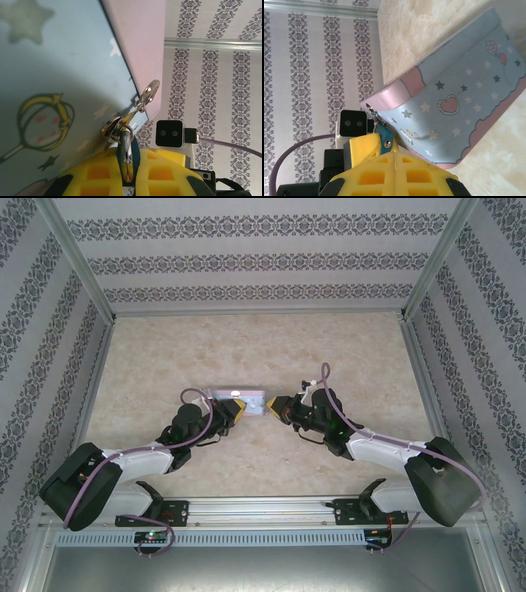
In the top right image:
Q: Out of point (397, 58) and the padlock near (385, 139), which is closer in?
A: In this photo, of point (397, 58) and the padlock near (385, 139), the one closer to the camera is the padlock near (385, 139).
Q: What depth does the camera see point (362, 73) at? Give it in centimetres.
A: Relative to the camera, point (362, 73) sits at a depth of 73.8cm.
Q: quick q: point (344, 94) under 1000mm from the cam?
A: yes
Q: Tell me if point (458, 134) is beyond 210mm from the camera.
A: no
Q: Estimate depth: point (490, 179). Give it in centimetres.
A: The range from the camera to point (490, 179) is 20.1cm.
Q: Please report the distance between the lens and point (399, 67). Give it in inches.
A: The distance from the camera to point (399, 67) is 19.6in.
